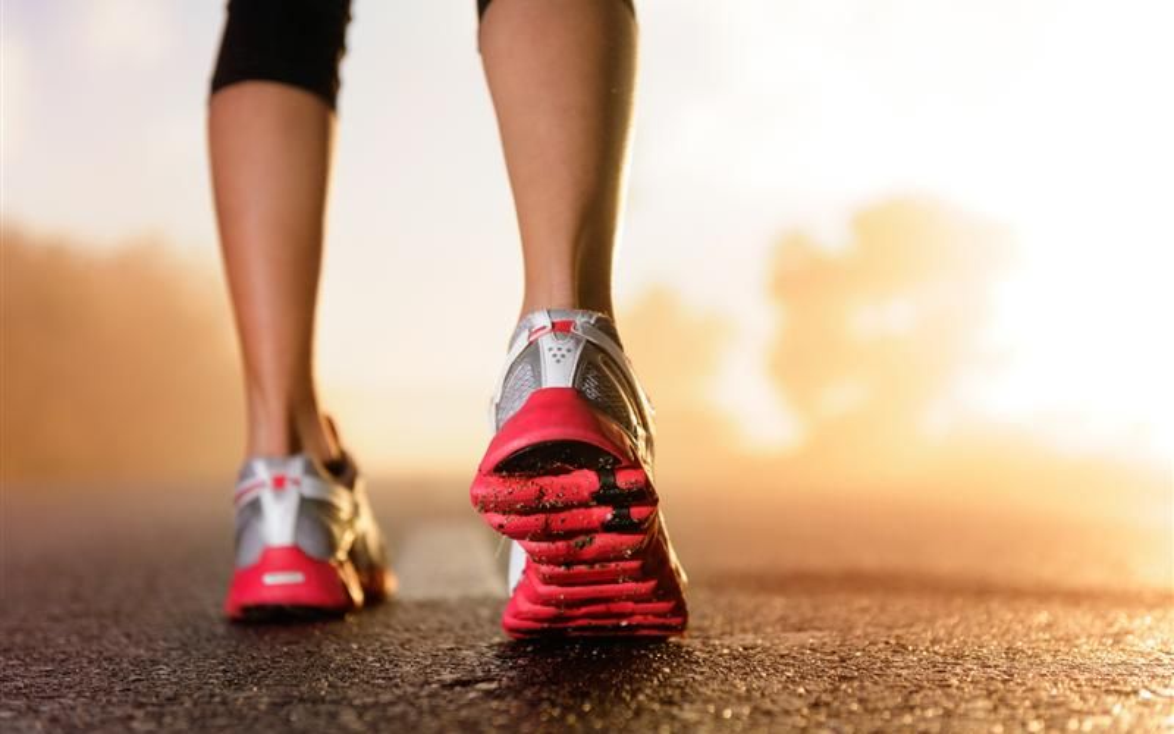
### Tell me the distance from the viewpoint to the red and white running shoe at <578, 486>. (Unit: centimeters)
Depth: 82.1 centimeters.

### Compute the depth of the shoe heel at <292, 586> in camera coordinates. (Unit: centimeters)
It's about 105.7 centimeters away.

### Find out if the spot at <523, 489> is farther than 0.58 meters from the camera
yes

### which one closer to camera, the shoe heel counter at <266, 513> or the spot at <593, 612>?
Pretty sure it's the spot at <593, 612>.

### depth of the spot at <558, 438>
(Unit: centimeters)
Approximately 81.7 centimeters.

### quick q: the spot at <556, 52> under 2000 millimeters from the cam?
yes

